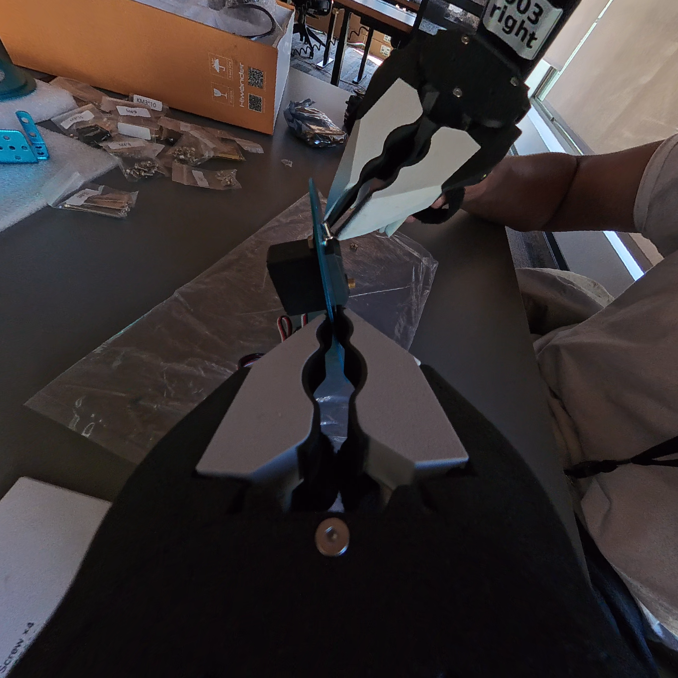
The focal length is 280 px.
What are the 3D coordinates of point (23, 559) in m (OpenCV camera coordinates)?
(-0.130, 0.091, 0.117)

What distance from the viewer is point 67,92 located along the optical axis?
287 mm

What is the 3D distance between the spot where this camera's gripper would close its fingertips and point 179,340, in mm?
113

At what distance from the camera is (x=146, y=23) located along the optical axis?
0.29 m

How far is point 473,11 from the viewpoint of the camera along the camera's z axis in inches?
58.78

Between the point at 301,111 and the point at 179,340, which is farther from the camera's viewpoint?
the point at 301,111

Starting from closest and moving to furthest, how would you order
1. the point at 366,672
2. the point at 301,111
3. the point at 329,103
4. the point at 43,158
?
the point at 366,672, the point at 43,158, the point at 301,111, the point at 329,103

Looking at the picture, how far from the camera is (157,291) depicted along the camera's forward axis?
205 millimetres

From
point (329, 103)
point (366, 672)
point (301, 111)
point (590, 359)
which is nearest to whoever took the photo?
point (366, 672)

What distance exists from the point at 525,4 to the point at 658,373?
0.33m

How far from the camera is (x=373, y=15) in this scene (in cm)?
164.4

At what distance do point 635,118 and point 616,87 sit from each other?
533mm

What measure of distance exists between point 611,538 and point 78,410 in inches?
18.28

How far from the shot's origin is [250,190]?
304mm

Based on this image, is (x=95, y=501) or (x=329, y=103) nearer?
(x=95, y=501)

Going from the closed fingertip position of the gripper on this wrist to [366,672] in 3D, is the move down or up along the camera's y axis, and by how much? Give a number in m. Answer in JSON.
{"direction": "down", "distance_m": 0.058}

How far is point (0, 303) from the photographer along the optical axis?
0.562ft

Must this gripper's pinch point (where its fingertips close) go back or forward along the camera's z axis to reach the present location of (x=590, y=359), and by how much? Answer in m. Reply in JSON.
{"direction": "forward", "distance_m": 0.199}

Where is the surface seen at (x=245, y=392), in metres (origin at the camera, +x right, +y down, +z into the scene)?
(-0.028, 0.016, 0.085)

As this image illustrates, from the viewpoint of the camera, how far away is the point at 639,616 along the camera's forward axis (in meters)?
0.28

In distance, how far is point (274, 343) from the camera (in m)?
0.21

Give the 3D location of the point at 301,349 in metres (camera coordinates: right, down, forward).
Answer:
(-0.013, 0.004, 0.103)

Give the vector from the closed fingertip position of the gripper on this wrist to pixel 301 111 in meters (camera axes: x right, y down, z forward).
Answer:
(-0.053, -0.306, 0.247)

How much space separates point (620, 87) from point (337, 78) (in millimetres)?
2205

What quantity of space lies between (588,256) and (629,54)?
183.9 cm

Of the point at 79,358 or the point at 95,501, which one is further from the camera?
the point at 79,358

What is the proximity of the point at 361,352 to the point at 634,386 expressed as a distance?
0.37 meters
